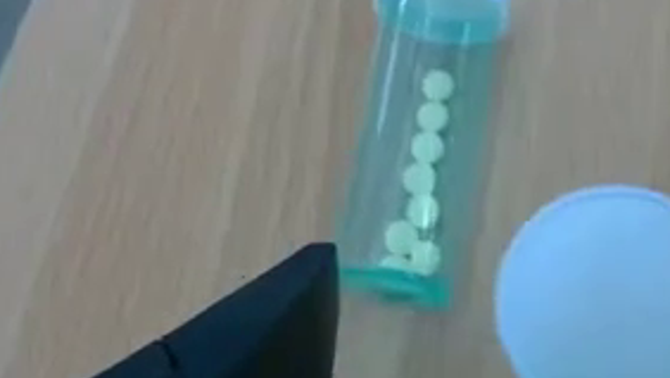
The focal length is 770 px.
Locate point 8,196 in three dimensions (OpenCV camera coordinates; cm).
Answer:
(-6.9, 0.1, 17.6)

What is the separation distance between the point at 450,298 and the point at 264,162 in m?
0.048

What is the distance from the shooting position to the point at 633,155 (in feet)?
0.467

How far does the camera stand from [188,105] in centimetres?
17.2

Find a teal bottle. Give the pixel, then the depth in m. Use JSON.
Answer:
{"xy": [424, 136], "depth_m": 0.146}

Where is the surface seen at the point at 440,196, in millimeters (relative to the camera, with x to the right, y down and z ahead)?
(20, 1, 144)

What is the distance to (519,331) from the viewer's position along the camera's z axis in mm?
81

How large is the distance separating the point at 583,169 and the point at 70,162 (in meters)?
0.109

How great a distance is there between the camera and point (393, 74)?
0.150 m

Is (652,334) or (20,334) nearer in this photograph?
(652,334)

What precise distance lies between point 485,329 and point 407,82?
4.9 centimetres

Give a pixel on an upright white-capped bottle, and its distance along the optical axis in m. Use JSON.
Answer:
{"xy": [623, 310], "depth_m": 0.079}

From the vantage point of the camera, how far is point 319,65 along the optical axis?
0.167 metres

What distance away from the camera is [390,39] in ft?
0.500

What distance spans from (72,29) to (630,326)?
0.498ft

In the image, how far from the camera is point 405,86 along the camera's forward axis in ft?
0.486

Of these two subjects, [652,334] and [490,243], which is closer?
[652,334]

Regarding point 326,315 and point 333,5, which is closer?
point 326,315

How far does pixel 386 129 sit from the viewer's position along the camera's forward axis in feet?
0.485
